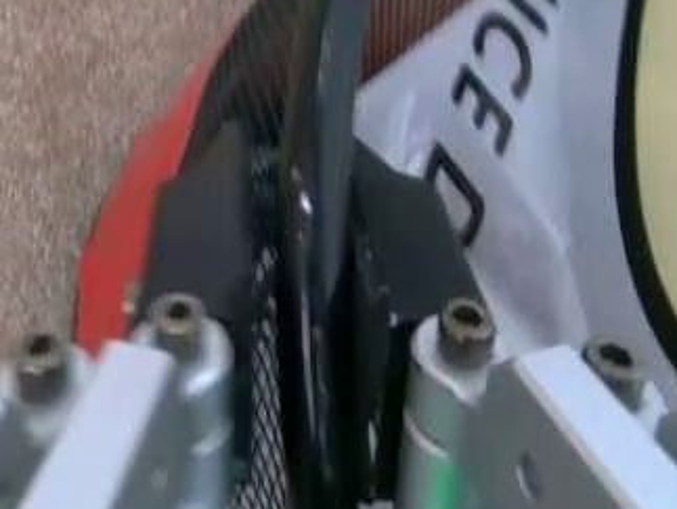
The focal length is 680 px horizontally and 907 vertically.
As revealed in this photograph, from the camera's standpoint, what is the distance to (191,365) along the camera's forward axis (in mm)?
88

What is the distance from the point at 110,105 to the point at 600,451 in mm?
303

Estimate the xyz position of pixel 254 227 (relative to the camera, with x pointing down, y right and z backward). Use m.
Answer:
(-0.003, -0.014, -0.109)

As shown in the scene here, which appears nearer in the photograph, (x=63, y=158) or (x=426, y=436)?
(x=426, y=436)

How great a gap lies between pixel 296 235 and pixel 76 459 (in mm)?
49

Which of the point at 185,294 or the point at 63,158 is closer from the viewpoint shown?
the point at 185,294

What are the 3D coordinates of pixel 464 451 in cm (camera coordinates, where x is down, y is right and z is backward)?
(1.9, 1.5, -9.2)

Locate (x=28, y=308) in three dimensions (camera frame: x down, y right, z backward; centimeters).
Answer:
(2.0, -14.3, -29.8)

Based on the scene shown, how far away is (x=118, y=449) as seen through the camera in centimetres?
6.8

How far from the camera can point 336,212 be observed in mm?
110

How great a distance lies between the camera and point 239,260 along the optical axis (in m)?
0.101

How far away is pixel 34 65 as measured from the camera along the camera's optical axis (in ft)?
1.018

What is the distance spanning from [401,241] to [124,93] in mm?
265

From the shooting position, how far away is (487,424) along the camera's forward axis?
8.8 cm

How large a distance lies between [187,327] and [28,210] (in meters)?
0.250

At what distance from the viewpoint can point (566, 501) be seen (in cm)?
7.6

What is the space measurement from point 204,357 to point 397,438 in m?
0.030

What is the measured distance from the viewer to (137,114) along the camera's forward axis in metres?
0.339

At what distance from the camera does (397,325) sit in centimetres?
9.5
